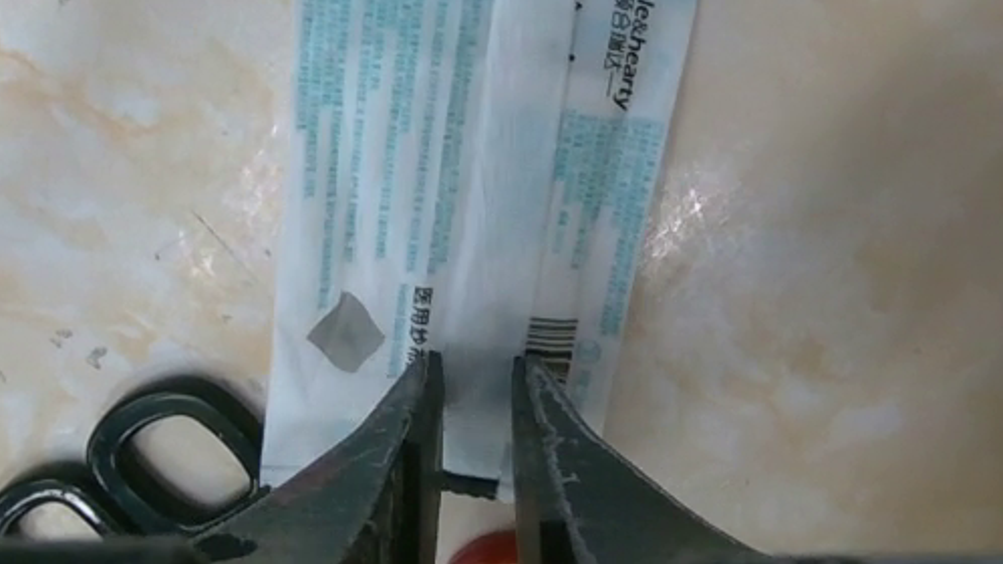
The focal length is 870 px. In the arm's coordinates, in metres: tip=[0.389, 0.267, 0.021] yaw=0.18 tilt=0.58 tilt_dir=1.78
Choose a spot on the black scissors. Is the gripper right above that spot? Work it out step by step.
Black scissors: at (105, 486)
Spot straight below the gripper: (477, 367)
Offset right in the image: about -0.068 m
Offset up in the image: about -0.025 m
Image right, in the arm's axes = (cos(yaw), sin(yaw)) = (cos(0.18), sin(0.18)) = (0.984, 0.179)
Image up, in the arm's axes = (-sin(yaw), cos(yaw)) = (-0.179, 0.984)
Move = offset right * image right + offset up * image up = -0.068 * (0.984, 0.179) + (-0.025) * (-0.179, 0.984) = (-0.062, -0.037) m
Target = tip + move = (0.389, 0.267) + (-0.062, -0.037) = (0.327, 0.230) m
Length of the move = sqrt((-0.062)^2 + (-0.037)^2) = 0.072 m
Lined up (within 0.02 m)? 0.072 >= 0.02, so no
